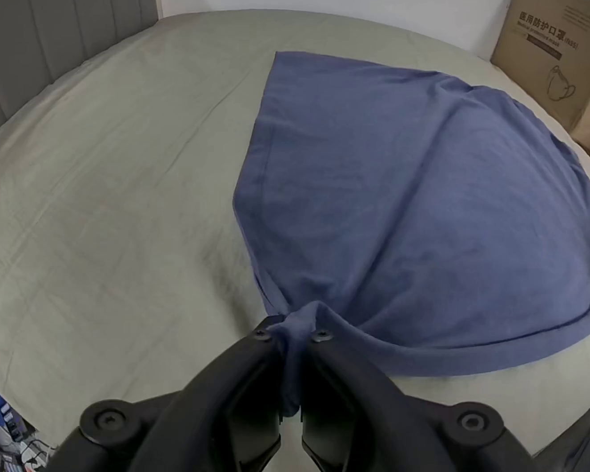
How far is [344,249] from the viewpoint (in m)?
0.17

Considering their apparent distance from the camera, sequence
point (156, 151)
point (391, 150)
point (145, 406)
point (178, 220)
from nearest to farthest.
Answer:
1. point (145, 406)
2. point (178, 220)
3. point (156, 151)
4. point (391, 150)

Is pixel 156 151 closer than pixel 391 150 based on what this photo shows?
Yes

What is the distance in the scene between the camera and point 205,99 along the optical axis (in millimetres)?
259

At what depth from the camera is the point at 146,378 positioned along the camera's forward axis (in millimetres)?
111

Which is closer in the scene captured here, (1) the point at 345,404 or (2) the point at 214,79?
(1) the point at 345,404

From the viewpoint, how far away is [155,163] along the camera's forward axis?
0.645 ft

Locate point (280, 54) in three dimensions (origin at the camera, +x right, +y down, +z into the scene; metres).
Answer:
(-0.023, -0.291, 0.333)

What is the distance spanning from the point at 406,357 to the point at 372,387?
8.2cm

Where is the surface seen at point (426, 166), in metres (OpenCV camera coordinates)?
(0.130, -0.066, 0.219)

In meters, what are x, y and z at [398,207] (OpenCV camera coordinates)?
(0.082, -0.021, 0.188)

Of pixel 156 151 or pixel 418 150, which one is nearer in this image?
pixel 156 151

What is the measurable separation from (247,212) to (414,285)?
0.408ft

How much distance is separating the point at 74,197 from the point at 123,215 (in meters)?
0.07

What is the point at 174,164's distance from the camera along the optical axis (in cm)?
19.7

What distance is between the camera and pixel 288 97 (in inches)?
10.57

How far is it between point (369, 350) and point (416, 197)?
0.435 ft

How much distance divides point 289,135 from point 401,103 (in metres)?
0.18

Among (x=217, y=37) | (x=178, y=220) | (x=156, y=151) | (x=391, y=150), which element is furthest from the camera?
(x=217, y=37)

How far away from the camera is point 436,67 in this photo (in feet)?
1.43

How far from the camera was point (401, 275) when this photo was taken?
158 millimetres

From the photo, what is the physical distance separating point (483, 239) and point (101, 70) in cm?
67.2

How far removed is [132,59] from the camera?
0.36 m
